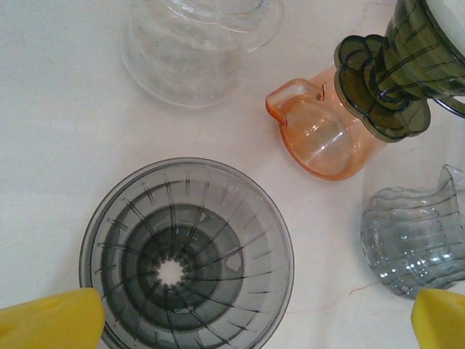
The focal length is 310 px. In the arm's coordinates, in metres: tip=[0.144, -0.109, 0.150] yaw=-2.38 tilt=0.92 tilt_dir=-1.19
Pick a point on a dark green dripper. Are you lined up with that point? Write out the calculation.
Dark green dripper: at (391, 88)
Going straight down, the gripper lands at: (180, 309)
Offset right in the picture ≈ 0.123 m
Offset up in the picture ≈ 0.147 m
Picture right, in the arm's axes = (cos(yaw), sin(yaw)) = (cos(-2.38), sin(-2.38)) = (-0.724, -0.690)
Picture up, in the arm's axes = (-sin(yaw), cos(yaw)) = (0.690, -0.724)
Move = offset right × picture right + offset up × picture up = 0.123 × (-0.724, -0.690) + 0.147 × (0.690, -0.724) = (0.012, -0.191) m
New position = tip + move = (0.144, -0.109) + (0.012, -0.191) = (0.156, -0.300) m
Distance to move = √(0.012² + (-0.191)²) = 0.191 m
Lined up (within 0.02 m)? 0.191 ≥ 0.02, so no
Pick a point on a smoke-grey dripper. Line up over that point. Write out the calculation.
Smoke-grey dripper: at (185, 269)
Going straight down, the gripper lands at: (180, 309)
Offset right in the picture ≈ 0.009 m
Offset up in the picture ≈ 0.027 m
Picture right, in the arm's axes = (cos(yaw), sin(yaw)) = (cos(-2.38), sin(-2.38)) = (-0.724, -0.690)
Picture up, in the arm's axes = (-sin(yaw), cos(yaw)) = (0.690, -0.724)
Move = offset right × picture right + offset up × picture up = 0.009 × (-0.724, -0.690) + 0.027 × (0.690, -0.724) = (0.012, -0.026) m
New position = tip + move = (0.144, -0.109) + (0.012, -0.026) = (0.156, -0.135) m
Distance to move = √(0.012² + (-0.026)²) = 0.029 m
Already lined up (within 0.02 m)? 0.029 ≥ 0.02, so no
